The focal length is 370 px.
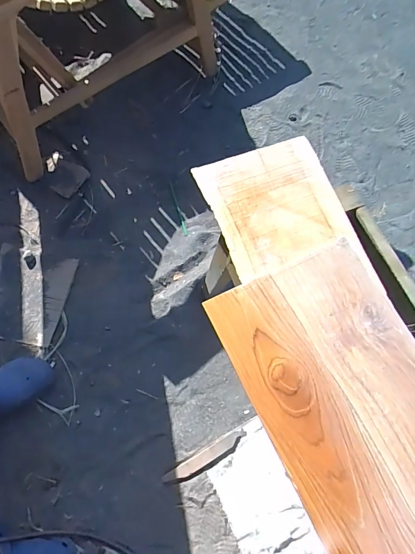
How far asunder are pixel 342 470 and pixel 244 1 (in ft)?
4.93

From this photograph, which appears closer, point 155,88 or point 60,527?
point 60,527

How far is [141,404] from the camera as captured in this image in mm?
923

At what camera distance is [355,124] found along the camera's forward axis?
117.8 centimetres

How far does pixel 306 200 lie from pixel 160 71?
3.064 feet

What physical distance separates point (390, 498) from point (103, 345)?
709 mm

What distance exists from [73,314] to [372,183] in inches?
37.38

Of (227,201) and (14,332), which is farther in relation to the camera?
(14,332)

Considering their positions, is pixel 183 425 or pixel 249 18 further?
pixel 249 18

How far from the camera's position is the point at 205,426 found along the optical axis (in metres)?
0.91

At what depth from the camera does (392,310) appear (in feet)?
1.79

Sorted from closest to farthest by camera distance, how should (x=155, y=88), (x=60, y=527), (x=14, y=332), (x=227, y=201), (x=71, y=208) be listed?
1. (x=227, y=201)
2. (x=60, y=527)
3. (x=14, y=332)
4. (x=71, y=208)
5. (x=155, y=88)

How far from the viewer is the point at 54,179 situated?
1137 mm

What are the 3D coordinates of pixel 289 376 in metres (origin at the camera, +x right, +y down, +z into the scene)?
(0.114, 0.138, 0.511)

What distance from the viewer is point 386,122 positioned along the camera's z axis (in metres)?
1.17

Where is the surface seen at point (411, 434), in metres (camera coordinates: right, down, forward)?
(0.270, 0.208, 0.486)

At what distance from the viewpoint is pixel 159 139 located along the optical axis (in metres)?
1.20

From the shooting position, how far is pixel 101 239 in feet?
3.51

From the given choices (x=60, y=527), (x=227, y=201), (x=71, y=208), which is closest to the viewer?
(x=227, y=201)

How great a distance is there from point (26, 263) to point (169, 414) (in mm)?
580

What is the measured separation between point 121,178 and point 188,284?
411mm

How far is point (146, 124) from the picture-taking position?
120.0 cm

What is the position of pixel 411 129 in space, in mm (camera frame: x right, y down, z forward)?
(646, -468, 1164)
